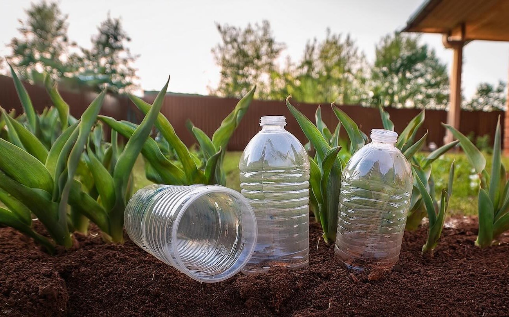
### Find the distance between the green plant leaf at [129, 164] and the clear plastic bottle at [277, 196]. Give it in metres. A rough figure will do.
Around 0.23 meters

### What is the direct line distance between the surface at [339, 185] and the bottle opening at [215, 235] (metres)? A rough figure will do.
Around 0.20 meters

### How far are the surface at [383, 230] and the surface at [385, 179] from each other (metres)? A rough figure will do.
Around 0.08 meters

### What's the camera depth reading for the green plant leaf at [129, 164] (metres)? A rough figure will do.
Around 0.65 meters

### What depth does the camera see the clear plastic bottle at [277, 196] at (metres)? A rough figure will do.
Around 0.66 meters

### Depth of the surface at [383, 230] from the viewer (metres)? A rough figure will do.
Around 0.62 meters

